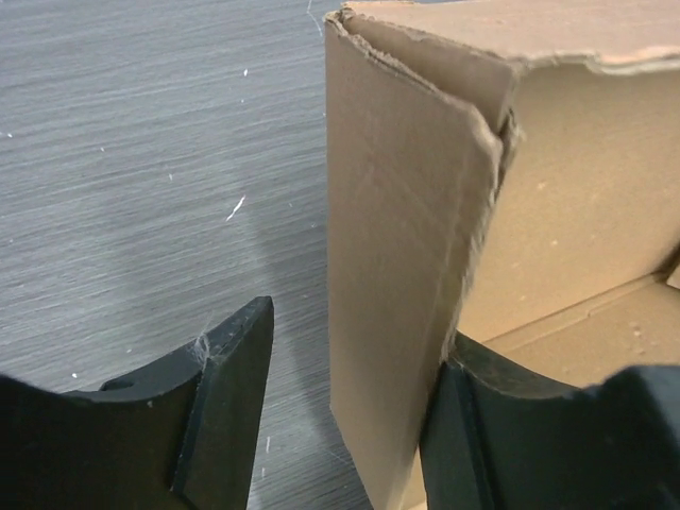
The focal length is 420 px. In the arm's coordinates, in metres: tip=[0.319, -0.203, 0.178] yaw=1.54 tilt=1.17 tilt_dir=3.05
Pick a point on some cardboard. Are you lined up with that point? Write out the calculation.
Cardboard: pixel (504, 148)
Going straight down, the gripper lands at: (331, 307)
Gap right in the picture ≈ 0.016 m
Gap up in the picture ≈ 0.012 m
Picture right, in the arm's axes = (cos(yaw), sin(yaw)) = (cos(1.54), sin(1.54)) = (0.031, 1.000)
Picture up, in the arm's axes = (-sin(yaw), cos(yaw)) = (-1.000, 0.031)
Move = gap right × picture right + gap up × picture up = 0.016 × (0.031, 1.000) + 0.012 × (-1.000, 0.031) = (-0.012, 0.016) m
New position = tip + move = (0.319, -0.203) + (-0.012, 0.016) = (0.307, -0.187) m
Distance to move = √((-0.012)² + 0.016²) = 0.02000 m
Lined up (within 0.02 m)? 0.02000 ≥ 0.02, so no
